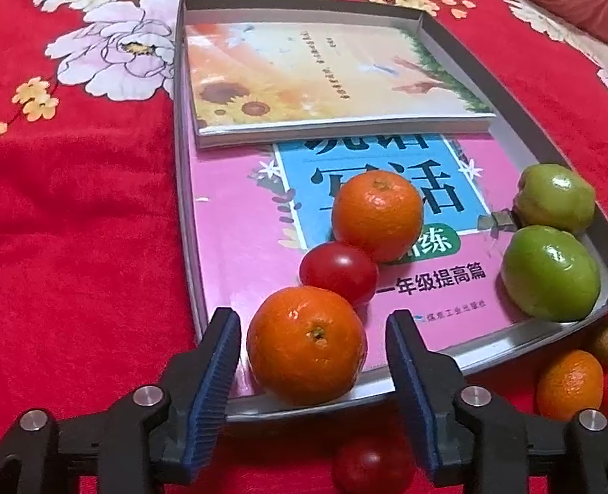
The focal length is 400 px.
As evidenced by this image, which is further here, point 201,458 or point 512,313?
point 512,313

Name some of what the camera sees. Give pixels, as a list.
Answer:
- tray (189, 226)

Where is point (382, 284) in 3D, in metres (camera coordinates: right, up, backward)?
(0.035, -0.017, -0.176)

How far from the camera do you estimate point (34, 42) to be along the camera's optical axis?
9.29 inches

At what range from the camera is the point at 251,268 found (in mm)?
172

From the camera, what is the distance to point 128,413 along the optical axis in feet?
0.228

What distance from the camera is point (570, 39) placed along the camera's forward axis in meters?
0.397

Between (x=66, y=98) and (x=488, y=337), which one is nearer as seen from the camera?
(x=488, y=337)

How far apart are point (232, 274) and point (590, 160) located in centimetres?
29.7

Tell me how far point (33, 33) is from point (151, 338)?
28.4 centimetres

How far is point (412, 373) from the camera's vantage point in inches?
3.31

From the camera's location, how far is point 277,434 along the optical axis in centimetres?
13.6

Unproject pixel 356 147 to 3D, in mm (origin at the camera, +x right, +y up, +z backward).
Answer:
(30, 57, -224)

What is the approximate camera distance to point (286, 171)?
0.206 metres

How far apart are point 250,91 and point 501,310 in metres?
0.186

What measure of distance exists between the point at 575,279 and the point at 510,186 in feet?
0.327

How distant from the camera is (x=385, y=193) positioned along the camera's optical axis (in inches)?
6.41

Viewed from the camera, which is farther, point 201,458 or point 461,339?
point 461,339
